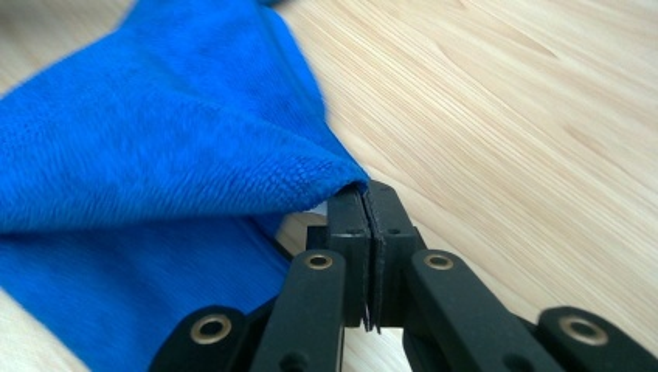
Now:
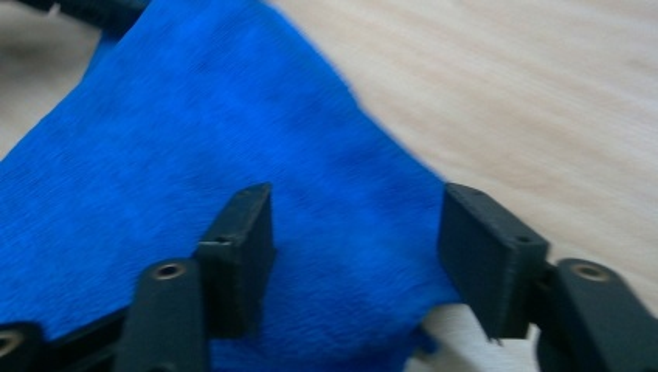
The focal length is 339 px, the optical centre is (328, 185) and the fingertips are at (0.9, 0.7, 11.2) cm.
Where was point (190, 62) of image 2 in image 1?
[195, 45]
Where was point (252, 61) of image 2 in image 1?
[246, 58]
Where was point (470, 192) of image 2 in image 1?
[379, 188]
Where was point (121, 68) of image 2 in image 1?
[141, 33]
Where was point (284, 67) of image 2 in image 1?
[275, 69]
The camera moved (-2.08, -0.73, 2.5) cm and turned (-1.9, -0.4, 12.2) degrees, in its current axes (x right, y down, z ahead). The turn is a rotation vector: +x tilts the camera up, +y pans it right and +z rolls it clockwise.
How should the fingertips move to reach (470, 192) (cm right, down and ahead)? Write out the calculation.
Match in image 1: (379, 188)
Lens distortion: small
Corrected for the turn = (379, 188) rotated by (1.9, 0.4, -12.2) degrees = (380, 166)
Parallax in x = 380 - 470 = -90 px
Pixels from centre = 380 - 328 = 52 px
Depth = (focal length * move right - pixels from centre * move ahead) / parallax = (339 * (-2.08) - 52 * 2.5) / (-90) = (-705.12 - 130) / (-90) = -835.12 / (-90) = 9.3 cm
Right of the camera = (x - centre x) * depth / focal length = (470 - 328) * 9.3 / 339 = 3.9 cm
Down from the camera = (y - centre y) * depth / focal length = (192 - 185) * 9.3 / 339 = 0.2 cm
From the fingertips = (right, down, depth) - fingertips = (3.9, 0.2, 9.3) - (0.9, 0.7, 11.2) = (3.0, -0.5, -1.9) cm
Would the fingertips close on that exact spot? maybe
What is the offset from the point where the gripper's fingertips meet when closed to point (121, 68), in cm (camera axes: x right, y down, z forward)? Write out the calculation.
Match in image 1: (141, 33)
Lens distortion: small
Corrected for the turn = (141, 33) rotated by (1.9, 0.4, -12.2) degrees = (112, 63)
Parallax in x = 112 - 121 = -9 px, too small to triangulate
Depth by eye ~ 17.0 cm
Right of the camera = (x - centre x) * depth / focal length = (121 - 328) * 17.0 / 339 = -10.4 cm
Down from the camera = (y - centre y) * depth / focal length = (68 - 185) * 17.0 / 339 = -5.9 cm
From the fingertips = (right, down, depth) - fingertips = (-10.4, -5.9, 17.0) - (0.9, 0.7, 11.2) = (-11.3, -6.6, 5.8) cm
Would the fingertips close on that exact spot? no
